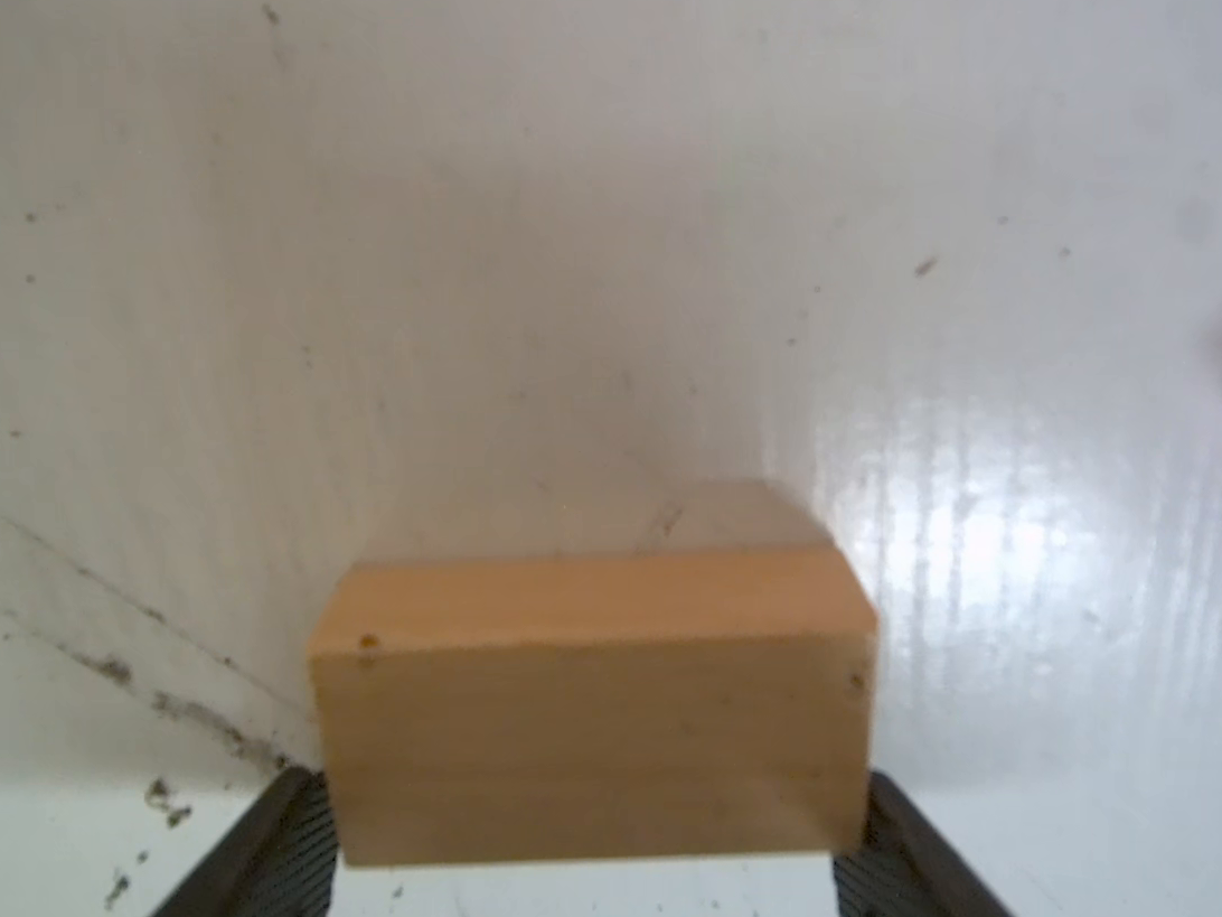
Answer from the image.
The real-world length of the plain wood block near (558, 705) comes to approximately 2.3 inches.
